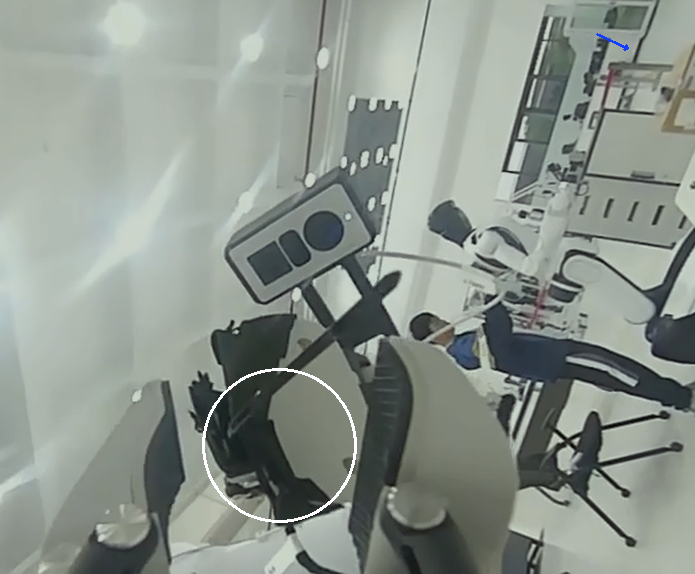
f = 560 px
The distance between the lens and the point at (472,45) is 7.4 m.
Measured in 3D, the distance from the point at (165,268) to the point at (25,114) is 2.1 m.
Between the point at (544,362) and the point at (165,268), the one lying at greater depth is the point at (165,268).
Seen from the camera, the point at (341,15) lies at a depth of 7.6 m.
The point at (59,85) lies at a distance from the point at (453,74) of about 4.9 m.
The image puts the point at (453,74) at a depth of 7.5 m.
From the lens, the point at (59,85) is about 4.0 m away.
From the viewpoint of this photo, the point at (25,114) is 3.7 m away.
